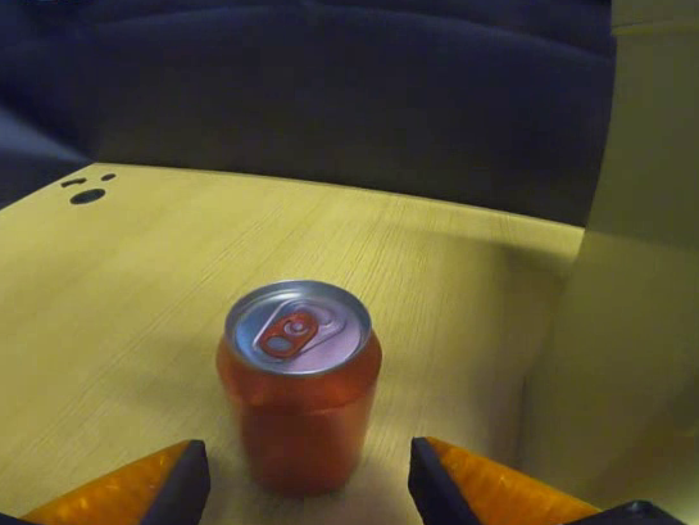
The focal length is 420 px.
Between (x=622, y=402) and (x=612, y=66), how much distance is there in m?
0.37

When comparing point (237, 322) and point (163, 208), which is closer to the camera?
point (237, 322)

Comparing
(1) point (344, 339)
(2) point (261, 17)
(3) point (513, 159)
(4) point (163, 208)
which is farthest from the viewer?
(4) point (163, 208)

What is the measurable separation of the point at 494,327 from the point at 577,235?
0.23 meters

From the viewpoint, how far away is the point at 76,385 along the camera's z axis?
0.746ft

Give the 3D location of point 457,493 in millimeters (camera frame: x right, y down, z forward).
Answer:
(34, 76, 101)

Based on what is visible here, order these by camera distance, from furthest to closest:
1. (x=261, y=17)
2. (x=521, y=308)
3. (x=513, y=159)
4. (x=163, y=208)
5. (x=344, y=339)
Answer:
(x=163, y=208) → (x=513, y=159) → (x=261, y=17) → (x=521, y=308) → (x=344, y=339)

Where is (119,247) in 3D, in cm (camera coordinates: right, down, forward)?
(-24.5, -2.1, 39.6)

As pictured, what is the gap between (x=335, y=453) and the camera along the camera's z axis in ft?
0.51

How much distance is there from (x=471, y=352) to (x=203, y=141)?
0.46m

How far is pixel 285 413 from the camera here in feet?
0.42

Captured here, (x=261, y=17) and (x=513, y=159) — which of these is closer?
(x=261, y=17)

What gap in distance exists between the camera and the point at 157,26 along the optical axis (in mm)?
373

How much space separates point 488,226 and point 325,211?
186 millimetres

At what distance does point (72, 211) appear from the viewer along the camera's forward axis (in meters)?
0.48

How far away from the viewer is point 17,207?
504 mm

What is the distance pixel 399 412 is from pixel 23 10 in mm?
716

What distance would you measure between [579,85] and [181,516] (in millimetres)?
458

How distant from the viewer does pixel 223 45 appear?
0.39 m

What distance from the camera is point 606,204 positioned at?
0.17 m

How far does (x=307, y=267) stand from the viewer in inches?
14.47

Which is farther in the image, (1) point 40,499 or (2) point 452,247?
(2) point 452,247

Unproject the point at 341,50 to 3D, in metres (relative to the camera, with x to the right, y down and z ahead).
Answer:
(-0.002, -0.244, 0.372)
